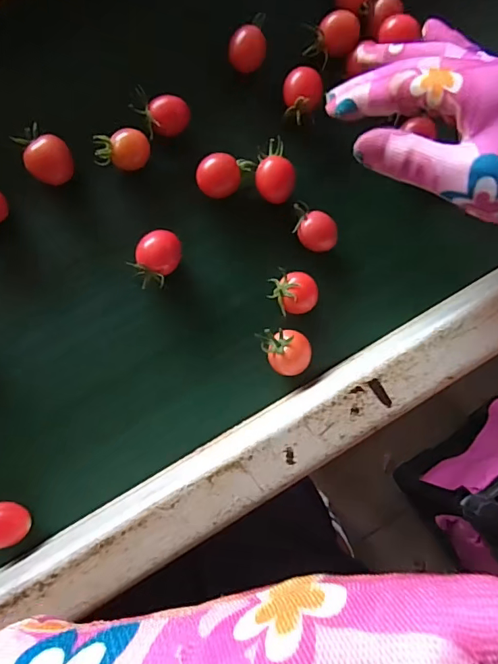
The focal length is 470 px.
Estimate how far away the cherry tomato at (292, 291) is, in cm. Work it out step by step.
Edges: (267, 296), (318, 296)
Actual size: about 3.3 cm
Size in pixels = 318 - 267 = 51 px
Depth = focal length * actual size / size in pixels = 470 * 3.3 / 51 = 30.4 cm
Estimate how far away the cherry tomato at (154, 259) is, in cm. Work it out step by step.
Edges: (180, 240), (142, 287)
Actual size: about 3.7 cm
Size in pixels = sqrt((180 - 142)^2 + (287 - 240)^2) = 60 px
Depth = focal length * actual size / size in pixels = 470 * 3.7 / 60 = 29.0 cm
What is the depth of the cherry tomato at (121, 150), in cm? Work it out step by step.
Edges: (94, 151), (150, 151)
Actual size: about 3.5 cm
Size in pixels = 150 - 94 = 56 px
Depth = focal length * actual size / size in pixels = 470 * 3.5 / 56 = 29.4 cm
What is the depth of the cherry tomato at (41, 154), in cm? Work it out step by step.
Edges: (26, 128), (63, 185)
Actual size: about 4.1 cm
Size in pixels = sqrt((63 - 26)^2 + (185 - 128)^2) = 68 px
Depth = focal length * actual size / size in pixels = 470 * 4.1 / 68 = 28.3 cm
